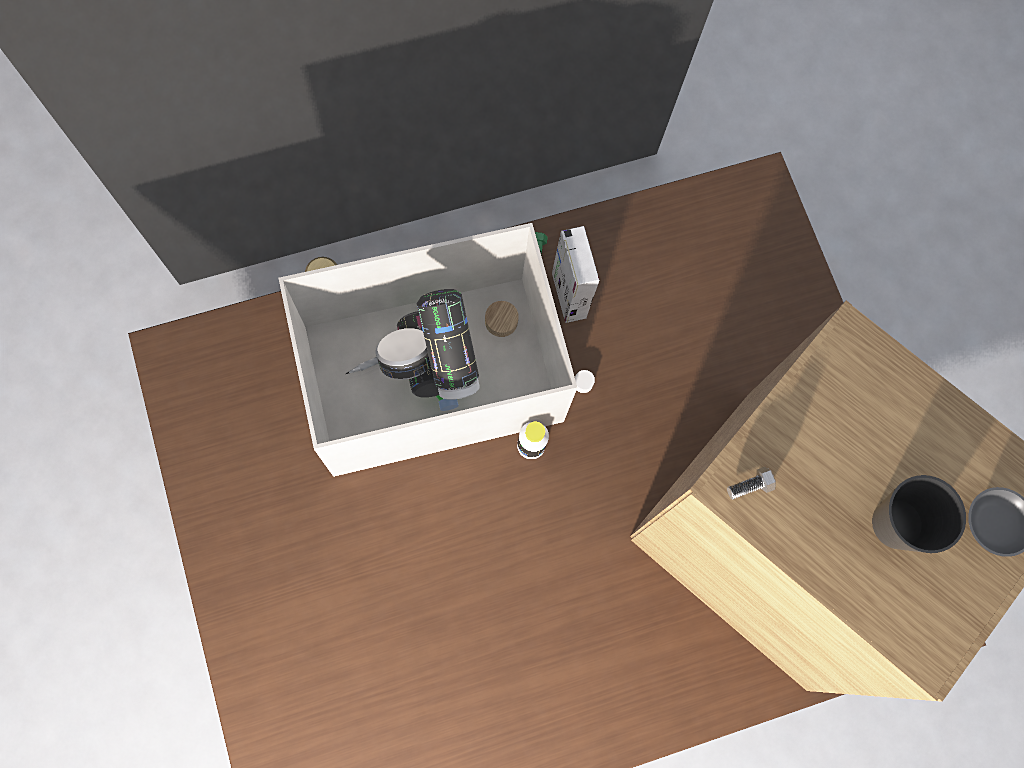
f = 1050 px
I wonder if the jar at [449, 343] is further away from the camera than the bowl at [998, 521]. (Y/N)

Y

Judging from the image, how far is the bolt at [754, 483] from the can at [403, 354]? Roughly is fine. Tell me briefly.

About 0.6m apart.

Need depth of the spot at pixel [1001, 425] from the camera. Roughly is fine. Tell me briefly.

Somewhere near 1.2m.

